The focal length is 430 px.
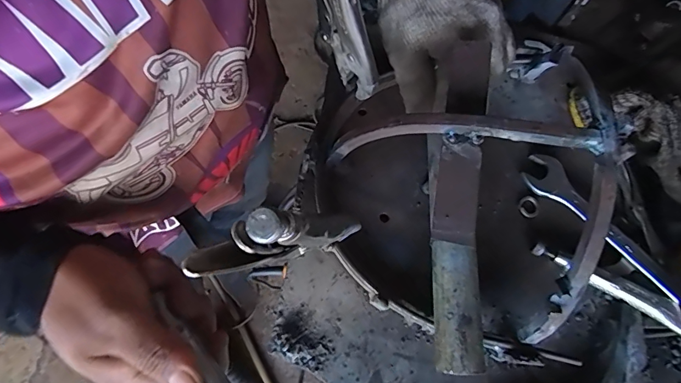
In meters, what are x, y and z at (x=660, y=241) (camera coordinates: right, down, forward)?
(0.276, 0.043, 0.358)

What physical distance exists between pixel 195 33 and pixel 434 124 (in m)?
0.148

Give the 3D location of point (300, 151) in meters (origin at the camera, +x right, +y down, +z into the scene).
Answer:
(-0.118, -0.119, 1.273)

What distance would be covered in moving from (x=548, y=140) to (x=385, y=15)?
16.1cm

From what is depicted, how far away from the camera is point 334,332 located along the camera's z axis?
0.324 metres

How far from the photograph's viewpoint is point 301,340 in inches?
12.50

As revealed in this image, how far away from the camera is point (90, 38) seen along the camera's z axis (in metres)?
0.199

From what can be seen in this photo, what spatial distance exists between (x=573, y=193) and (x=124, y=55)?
1.153ft

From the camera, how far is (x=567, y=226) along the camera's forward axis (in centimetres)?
36.5

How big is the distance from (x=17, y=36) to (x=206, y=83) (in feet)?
0.284

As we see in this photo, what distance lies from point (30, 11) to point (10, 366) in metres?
1.240

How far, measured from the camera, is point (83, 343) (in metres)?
0.214

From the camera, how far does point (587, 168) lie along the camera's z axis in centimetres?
35.9

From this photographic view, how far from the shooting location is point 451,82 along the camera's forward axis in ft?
1.009

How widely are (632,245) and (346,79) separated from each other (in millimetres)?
280

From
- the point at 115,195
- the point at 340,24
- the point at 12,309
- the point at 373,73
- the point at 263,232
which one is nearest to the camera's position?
the point at 263,232

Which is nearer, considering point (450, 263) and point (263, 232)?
point (263, 232)

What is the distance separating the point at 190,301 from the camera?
0.264 meters

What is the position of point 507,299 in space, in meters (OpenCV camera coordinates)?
(0.137, 0.088, 0.344)

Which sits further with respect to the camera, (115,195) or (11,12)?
(115,195)

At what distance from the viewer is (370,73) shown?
12.94 inches

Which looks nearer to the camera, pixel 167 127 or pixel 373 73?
pixel 167 127

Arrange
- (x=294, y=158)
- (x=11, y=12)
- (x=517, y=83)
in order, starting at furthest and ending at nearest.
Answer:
1. (x=294, y=158)
2. (x=517, y=83)
3. (x=11, y=12)
